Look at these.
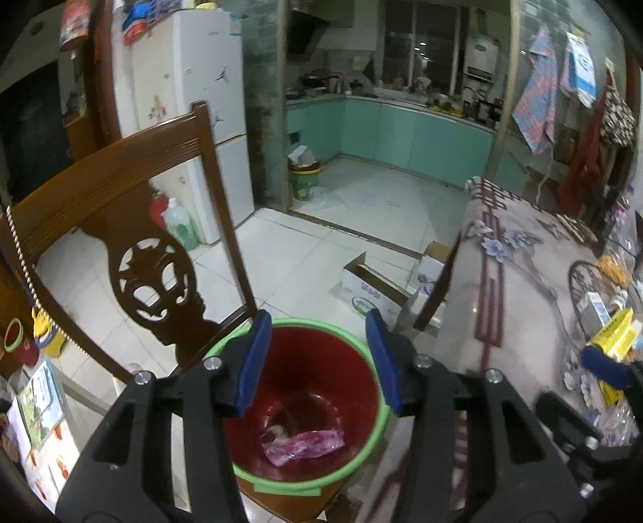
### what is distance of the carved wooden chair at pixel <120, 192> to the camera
Close to 26.5 cm.

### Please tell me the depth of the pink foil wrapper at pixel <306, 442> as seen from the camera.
Approximately 32.3 cm.

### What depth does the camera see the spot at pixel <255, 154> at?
About 162.2 cm.

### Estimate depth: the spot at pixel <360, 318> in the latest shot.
112.0 cm.

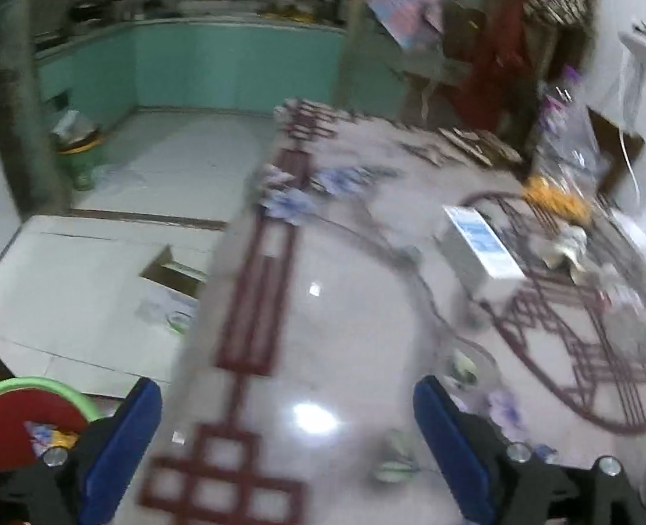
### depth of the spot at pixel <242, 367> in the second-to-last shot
It's about 7.6 cm away.

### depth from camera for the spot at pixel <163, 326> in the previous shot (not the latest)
It's 37.5 cm away.

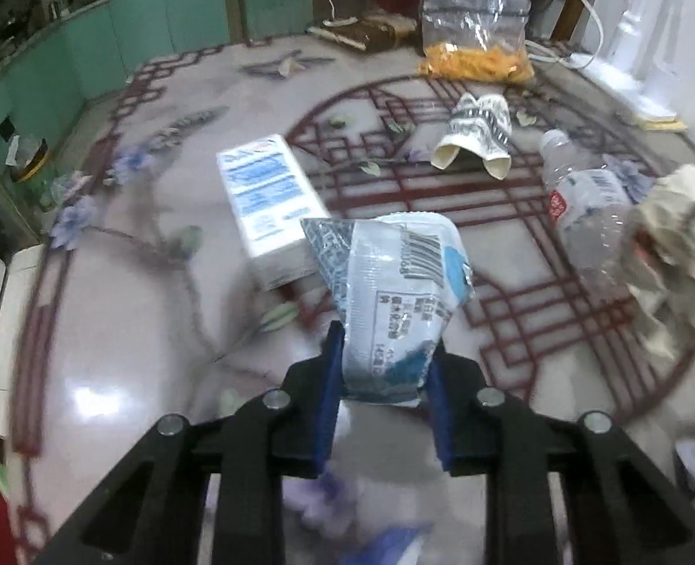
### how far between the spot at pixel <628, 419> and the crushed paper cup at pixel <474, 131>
The distance is about 23.5 cm.

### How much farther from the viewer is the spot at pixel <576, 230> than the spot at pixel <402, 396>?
The spot at pixel <576, 230> is 8.5 cm farther back.

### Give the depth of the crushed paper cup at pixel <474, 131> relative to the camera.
24.3 cm from the camera.

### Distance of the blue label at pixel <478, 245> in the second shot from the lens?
Approximately 33.2 cm.

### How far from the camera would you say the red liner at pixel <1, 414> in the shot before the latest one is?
Close to 24.7 cm.

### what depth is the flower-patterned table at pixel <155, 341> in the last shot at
Somewhere near 19.9 cm.

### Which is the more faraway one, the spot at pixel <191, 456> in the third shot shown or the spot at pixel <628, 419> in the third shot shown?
It's the spot at pixel <628, 419> in the third shot shown.

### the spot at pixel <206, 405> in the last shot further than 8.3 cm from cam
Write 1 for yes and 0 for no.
1

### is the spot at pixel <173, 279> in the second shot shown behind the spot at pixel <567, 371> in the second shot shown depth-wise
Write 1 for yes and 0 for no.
1

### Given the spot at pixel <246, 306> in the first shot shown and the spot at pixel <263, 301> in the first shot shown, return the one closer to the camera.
That's the spot at pixel <246, 306> in the first shot shown.

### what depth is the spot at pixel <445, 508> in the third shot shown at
Around 14.7 cm.

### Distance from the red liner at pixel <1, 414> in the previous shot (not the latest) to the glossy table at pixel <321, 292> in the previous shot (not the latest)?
Around 37.9 cm, point to point.

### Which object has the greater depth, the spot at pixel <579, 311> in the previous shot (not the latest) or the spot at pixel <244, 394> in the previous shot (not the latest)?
Looks like the spot at pixel <579, 311> in the previous shot (not the latest).

